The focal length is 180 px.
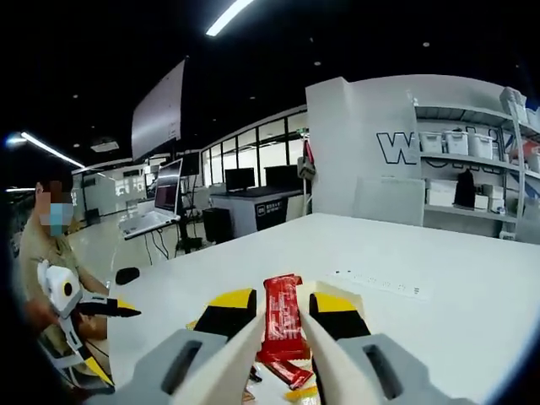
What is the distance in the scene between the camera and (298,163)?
2.683 metres

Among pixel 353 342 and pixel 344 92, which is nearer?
pixel 353 342

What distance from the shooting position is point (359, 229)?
79.6cm

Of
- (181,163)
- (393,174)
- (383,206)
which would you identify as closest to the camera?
(181,163)

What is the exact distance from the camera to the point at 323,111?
238.8 centimetres

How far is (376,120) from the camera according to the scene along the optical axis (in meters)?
2.044

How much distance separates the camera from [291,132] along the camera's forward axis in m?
3.623

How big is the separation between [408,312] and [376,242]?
399 mm

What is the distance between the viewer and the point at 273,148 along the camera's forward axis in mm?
4023

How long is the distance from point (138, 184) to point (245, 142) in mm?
3884

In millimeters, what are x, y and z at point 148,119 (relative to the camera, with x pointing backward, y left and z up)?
(-593, 636, 448)

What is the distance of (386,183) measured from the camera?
35.69 inches

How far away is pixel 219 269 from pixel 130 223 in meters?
0.533

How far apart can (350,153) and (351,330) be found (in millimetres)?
2611

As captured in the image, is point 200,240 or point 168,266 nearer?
point 168,266

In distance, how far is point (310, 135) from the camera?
261.6 cm

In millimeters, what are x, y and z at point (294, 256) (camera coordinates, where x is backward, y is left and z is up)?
(-579, -47, -149)

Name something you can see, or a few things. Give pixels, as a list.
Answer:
- red bar (282, 319)
